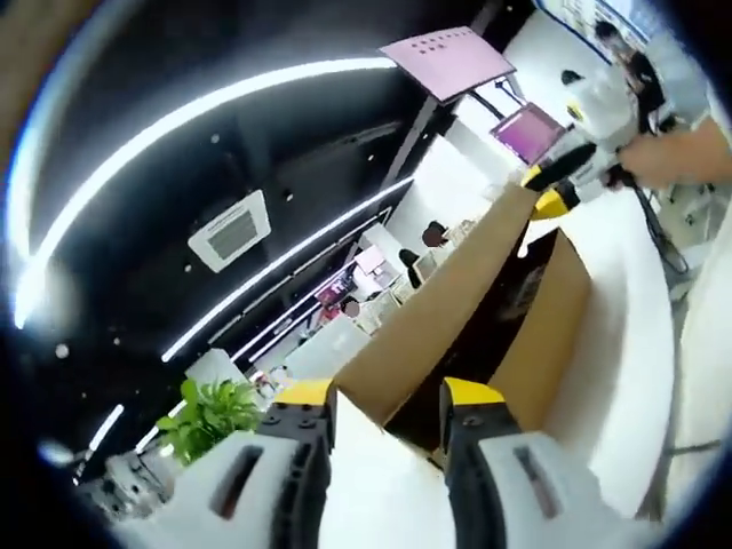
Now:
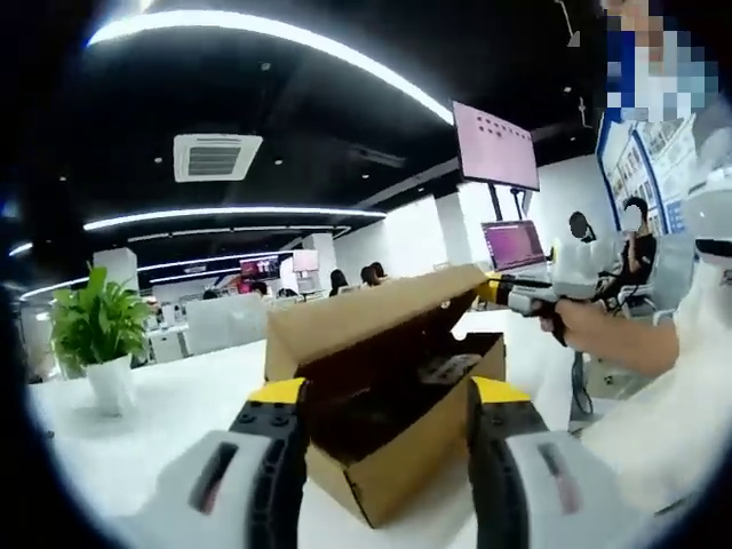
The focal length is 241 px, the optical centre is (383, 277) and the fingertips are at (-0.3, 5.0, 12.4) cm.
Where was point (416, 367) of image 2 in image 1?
[497, 310]
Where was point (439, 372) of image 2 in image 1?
[517, 301]
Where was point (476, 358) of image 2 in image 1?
[546, 267]
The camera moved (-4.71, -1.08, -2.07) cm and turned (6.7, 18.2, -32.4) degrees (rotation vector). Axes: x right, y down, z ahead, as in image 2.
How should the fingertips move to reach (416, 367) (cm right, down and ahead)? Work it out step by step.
Match in image 1: (497, 310)
Lens distortion: too large to triangulate
Depth by eye ≈ 33.7 cm
Right of the camera ≈ 4.9 cm
Down from the camera ≈ 13.4 cm
From the fingertips = (right, down, depth) - fingertips = (4.9, 13.4, 33.7) - (-0.3, 5.0, 12.4) = (5.2, 8.4, 21.3) cm
Between the fingers? no
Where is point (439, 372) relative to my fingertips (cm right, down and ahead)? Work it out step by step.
Match in image 1: (517, 301)
Lens distortion: too large to triangulate
Depth by eye ≈ 30.1 cm
Right of the camera ≈ 7.6 cm
Down from the camera ≈ 12.8 cm
From the fingertips = (right, down, depth) - fingertips = (7.6, 12.8, 30.1) - (-0.3, 5.0, 12.4) = (7.9, 7.8, 17.7) cm
Between the fingers? no
